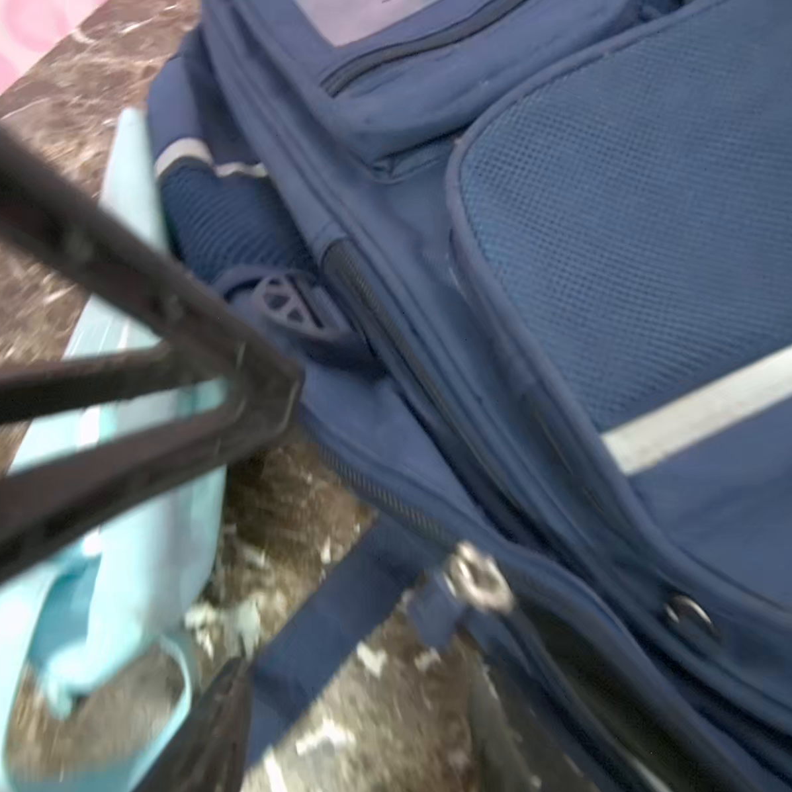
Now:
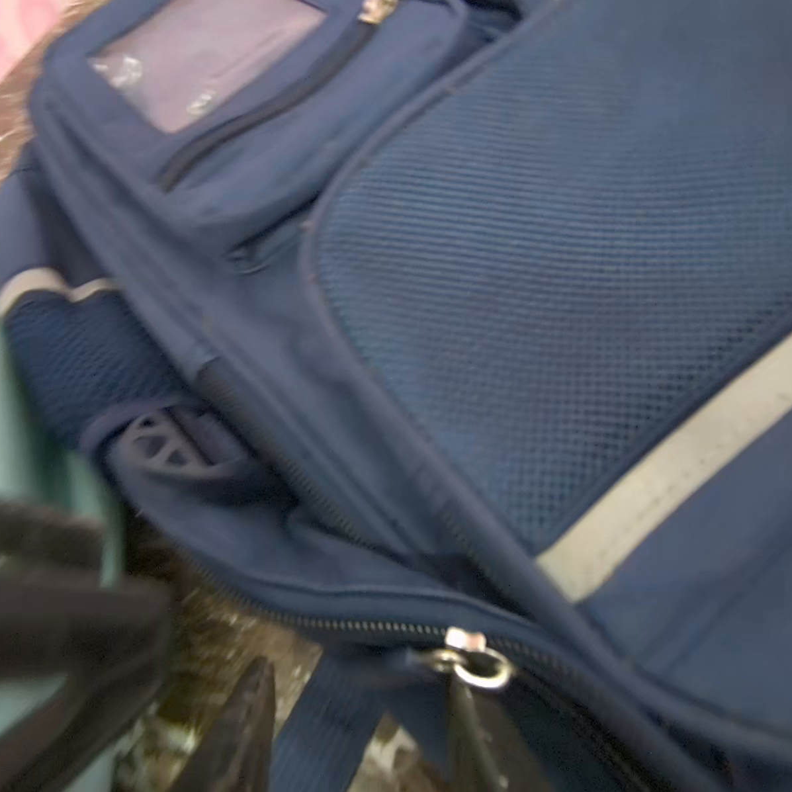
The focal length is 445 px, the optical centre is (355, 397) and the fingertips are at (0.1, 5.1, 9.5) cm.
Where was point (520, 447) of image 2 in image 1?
[605, 355]
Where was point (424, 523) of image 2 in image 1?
[502, 405]
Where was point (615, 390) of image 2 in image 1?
[696, 330]
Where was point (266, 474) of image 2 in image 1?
[364, 347]
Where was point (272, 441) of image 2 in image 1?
[384, 314]
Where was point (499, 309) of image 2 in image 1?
[609, 248]
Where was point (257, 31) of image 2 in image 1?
out of view
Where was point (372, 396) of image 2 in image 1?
[490, 287]
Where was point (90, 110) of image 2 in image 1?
[266, 10]
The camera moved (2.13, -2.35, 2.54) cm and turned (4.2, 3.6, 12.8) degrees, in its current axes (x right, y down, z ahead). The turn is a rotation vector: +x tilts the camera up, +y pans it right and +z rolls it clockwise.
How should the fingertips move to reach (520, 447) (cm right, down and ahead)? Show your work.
In image 1: (605, 355)
Lens distortion: small
Without the rotation = (605, 355) rotated by (-4.2, -3.6, -12.8) degrees = (557, 339)
Shift in y = 339 - 447 = -108 px
Pixels from centre = 339 - 397 = -58 px
Depth = (focal length * move down - pixels from centre * move ahead) / shift = (445 * (-2.35) - (-58) * 2.54) / (-108) = (-1045.75 - (-147.32)) / (-108) = -898.43 / (-108) = 8.3 cm
Right of the camera = (x - centre x) * depth / focal length = (520 - 355) * 8.3 / 445 = 3.1 cm
Down from the camera = (y - centre y) * depth / focal length = (447 - 397) * 8.3 / 445 = 0.9 cm
From the fingertips = (right, down, depth) - fingertips = (3.1, 0.9, 8.3) - (0.1, 5.1, 9.5) = (3.0, -4.2, -1.2) cm
Between the fingers? no
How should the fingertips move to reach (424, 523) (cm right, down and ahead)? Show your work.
In image 1: (502, 405)
Lens distortion: small
Without the rotation = (502, 405) rotated by (-4.2, -3.6, -12.8) degrees = (474, 408)
Shift in y = 408 - 523 = -115 px
Pixels from centre = 408 - 397 = 11 px
Depth = (focal length * move down - pixels from centre * move ahead) / shift = (445 * (-2.35) - 11 * 2.54) / (-115) = (-1045.75 - 27.94) / (-115) = -1073.69 / (-115) = 9.3 cm
Right of the camera ≈ 1.5 cm
Down from the camera ≈ 2.5 cm
From the fingertips = (right, down, depth) - fingertips = (1.5, 2.5, 9.3) - (0.1, 5.1, 9.5) = (1.4, -2.6, -0.2) cm
Between the fingers? no
